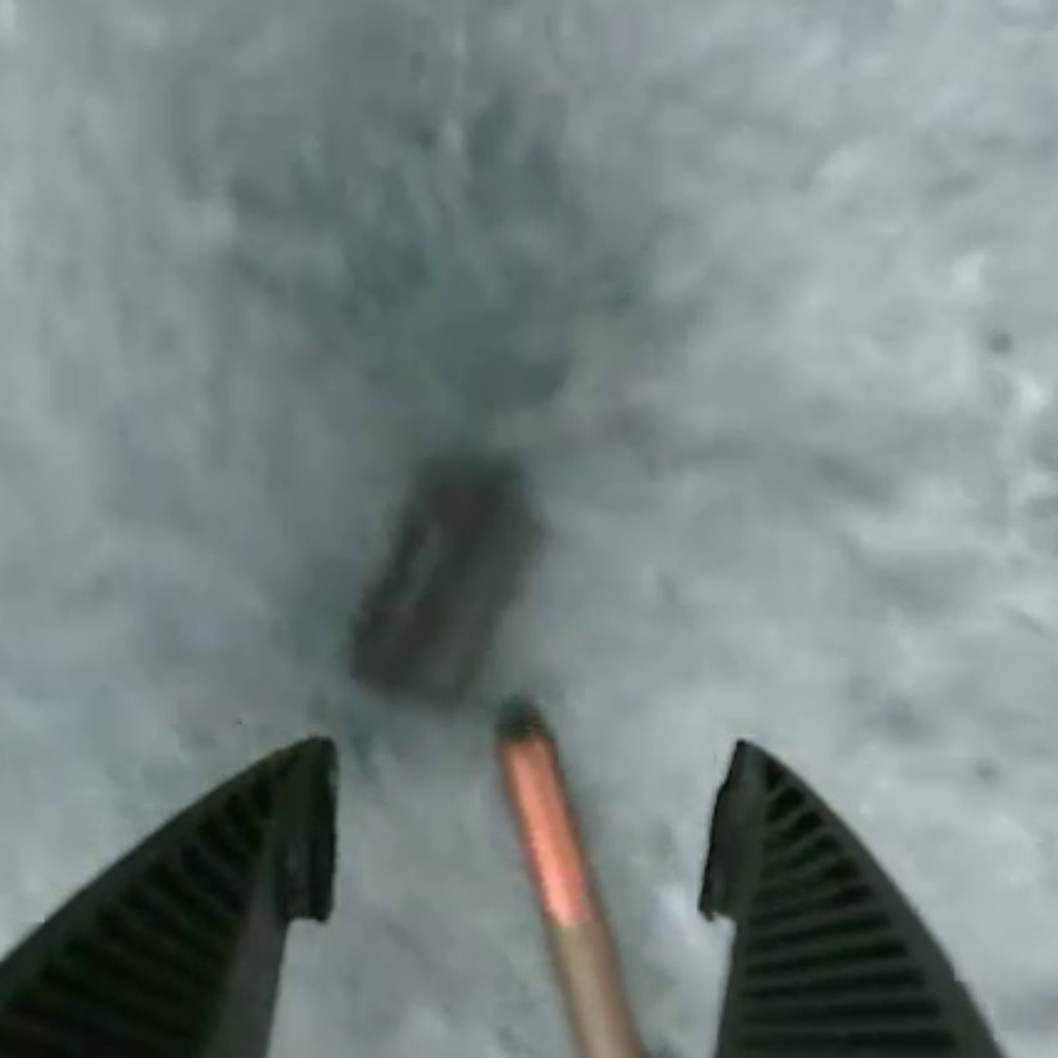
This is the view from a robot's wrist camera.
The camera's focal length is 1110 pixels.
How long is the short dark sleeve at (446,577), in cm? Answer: 4.1 cm
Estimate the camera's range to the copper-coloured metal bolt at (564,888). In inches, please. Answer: 6.7 in
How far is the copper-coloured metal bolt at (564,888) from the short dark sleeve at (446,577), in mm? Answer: 52 mm
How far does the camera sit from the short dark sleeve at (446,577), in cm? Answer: 16.5 cm
